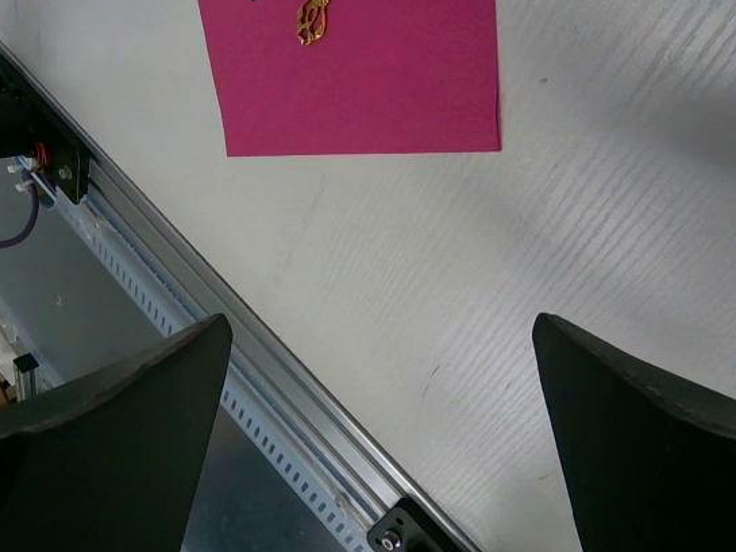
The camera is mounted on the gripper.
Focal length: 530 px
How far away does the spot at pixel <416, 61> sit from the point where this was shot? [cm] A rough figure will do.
25 cm

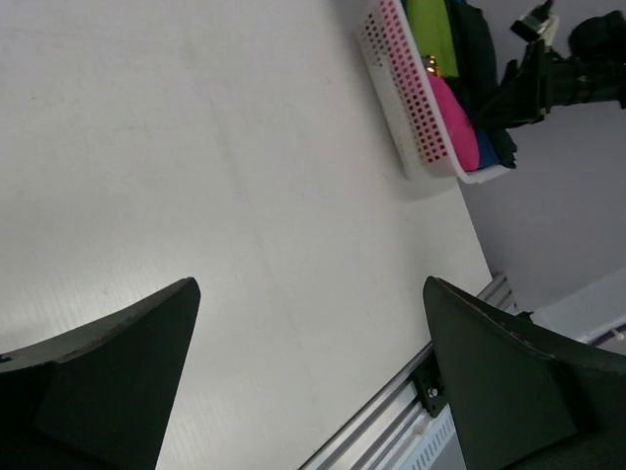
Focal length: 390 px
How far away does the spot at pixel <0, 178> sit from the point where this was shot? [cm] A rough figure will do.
27 cm

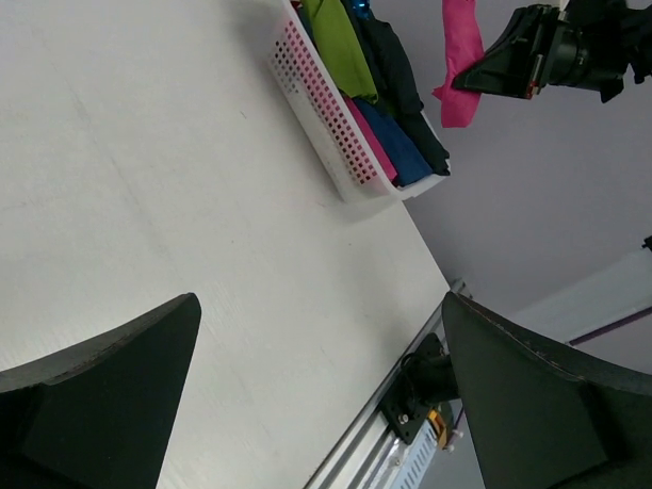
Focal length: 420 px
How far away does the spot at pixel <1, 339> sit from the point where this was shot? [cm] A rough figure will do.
29 cm

